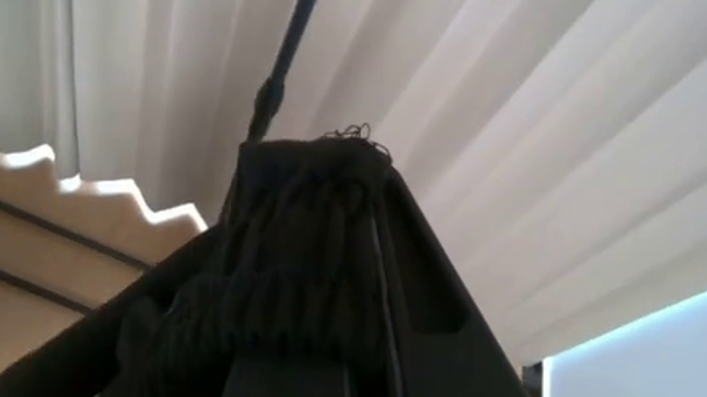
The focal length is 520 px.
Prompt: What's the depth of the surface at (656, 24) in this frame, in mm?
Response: About 771 millimeters.

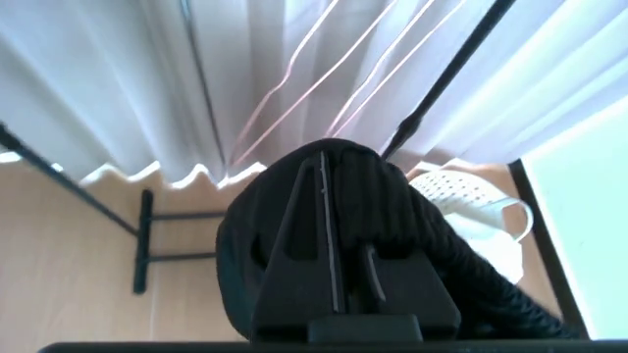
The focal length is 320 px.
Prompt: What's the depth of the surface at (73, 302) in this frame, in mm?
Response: About 1132 millimeters.

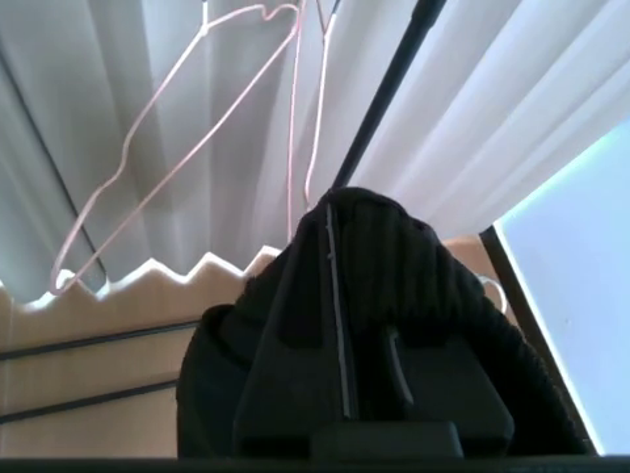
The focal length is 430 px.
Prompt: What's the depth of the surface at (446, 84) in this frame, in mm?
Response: About 902 millimeters.

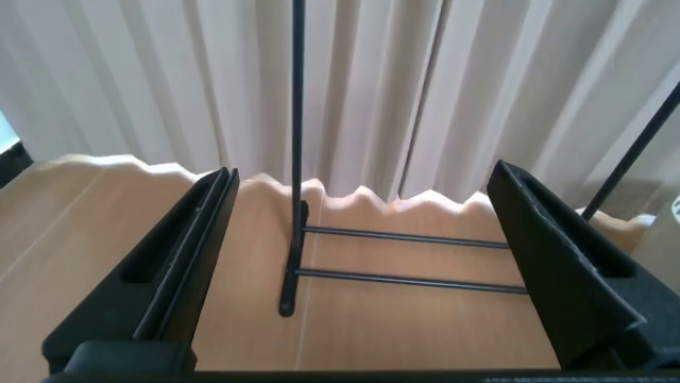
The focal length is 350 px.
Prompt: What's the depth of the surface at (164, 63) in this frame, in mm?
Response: About 1008 millimeters.

